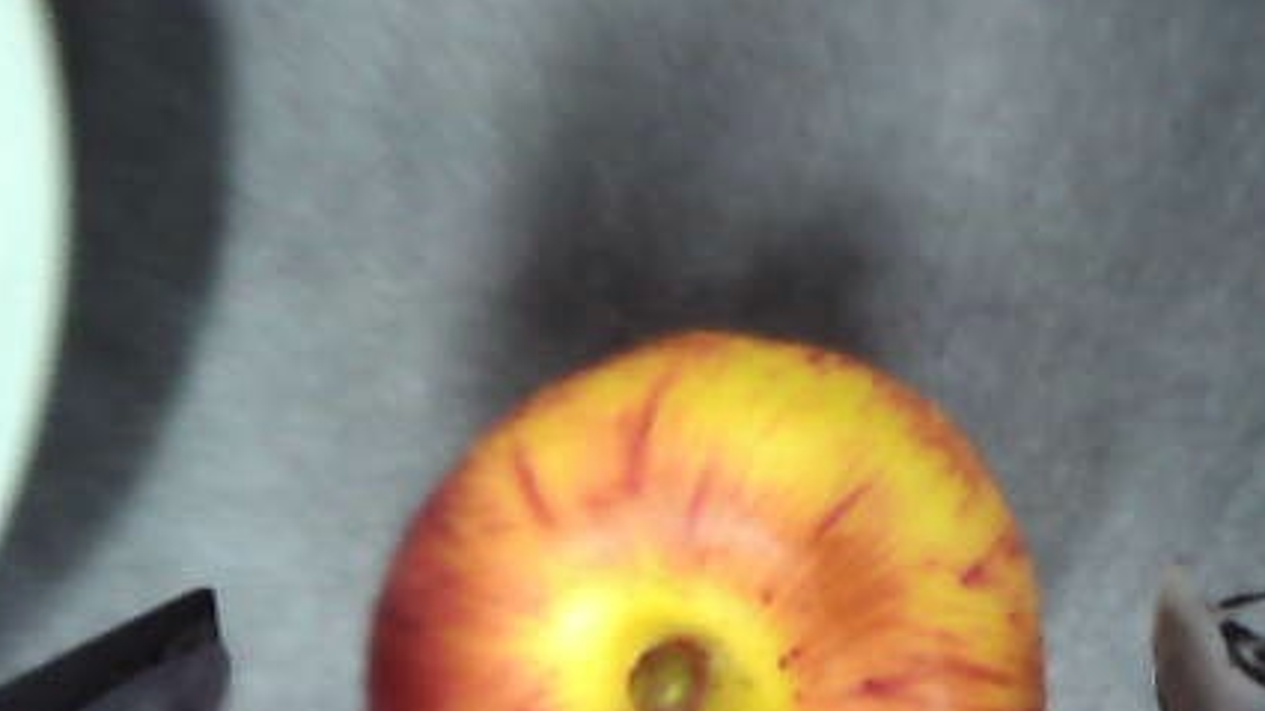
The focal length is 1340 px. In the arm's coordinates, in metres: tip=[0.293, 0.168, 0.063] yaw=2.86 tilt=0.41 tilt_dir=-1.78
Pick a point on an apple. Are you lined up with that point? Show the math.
Apple: pixel (706, 676)
Going straight down, the gripper lands at: (703, 629)
Gap right in the picture ≈ 0.001 m
Gap up in the picture ≈ -0.003 m
Picture right, in the arm's axes = (cos(yaw), sin(yaw)) = (cos(2.86), sin(2.86)) = (-0.961, 0.278)
Picture up, in the arm's axes = (-sin(yaw), cos(yaw)) = (-0.278, -0.961)
Move = gap right × picture right + gap up × picture up = 0.001 × (-0.961, 0.278) + (-0.003) × (-0.278, -0.961) = (0.000, 0.003) m
Goal = tip + move = (0.293, 0.168) + (0.000, 0.003) = (0.293, 0.171) m
Length of the move = √(0.000² + 0.003²) = 0.003 m
Lined up (within 0.02 m)? 0.003 < 0.02, so yes
